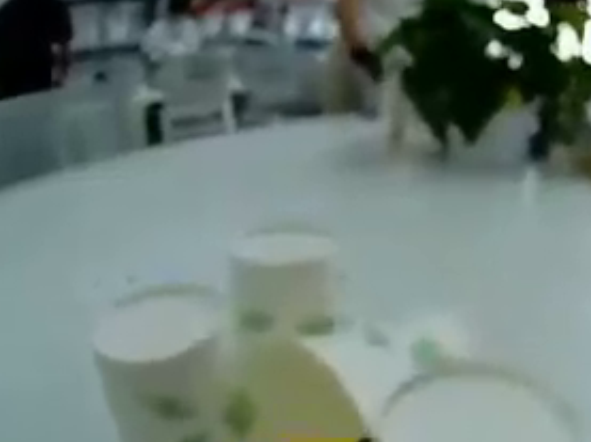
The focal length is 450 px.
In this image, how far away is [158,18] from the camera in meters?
4.500

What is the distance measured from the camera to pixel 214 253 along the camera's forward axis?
0.416 metres

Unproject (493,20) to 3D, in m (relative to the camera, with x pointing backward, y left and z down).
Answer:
(-0.563, -0.261, -0.294)

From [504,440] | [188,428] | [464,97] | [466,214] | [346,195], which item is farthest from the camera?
[464,97]

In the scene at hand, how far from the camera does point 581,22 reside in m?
0.542

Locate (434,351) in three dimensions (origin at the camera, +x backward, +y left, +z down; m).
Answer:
(-0.176, -0.055, 0.054)

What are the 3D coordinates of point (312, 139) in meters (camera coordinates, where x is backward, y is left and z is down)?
(-0.916, -0.030, -0.162)

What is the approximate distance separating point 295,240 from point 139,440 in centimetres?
11.5

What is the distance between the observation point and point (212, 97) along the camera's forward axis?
2.834 m

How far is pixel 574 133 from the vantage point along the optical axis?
2.014 ft

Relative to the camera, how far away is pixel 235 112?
2.885m

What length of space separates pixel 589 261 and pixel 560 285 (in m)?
0.064

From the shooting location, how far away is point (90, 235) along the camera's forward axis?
1.591ft

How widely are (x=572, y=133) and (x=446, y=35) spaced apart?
264mm

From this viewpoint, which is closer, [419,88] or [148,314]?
[148,314]

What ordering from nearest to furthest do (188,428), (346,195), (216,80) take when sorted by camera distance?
(188,428)
(346,195)
(216,80)

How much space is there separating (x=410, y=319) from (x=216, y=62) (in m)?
2.976

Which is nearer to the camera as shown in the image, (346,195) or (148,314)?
(148,314)

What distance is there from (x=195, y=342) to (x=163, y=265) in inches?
10.59

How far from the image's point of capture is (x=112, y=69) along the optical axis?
4.384 metres

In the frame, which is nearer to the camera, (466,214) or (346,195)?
(466,214)

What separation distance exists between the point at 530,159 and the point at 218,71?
2596 millimetres

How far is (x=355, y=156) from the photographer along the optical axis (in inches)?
29.97
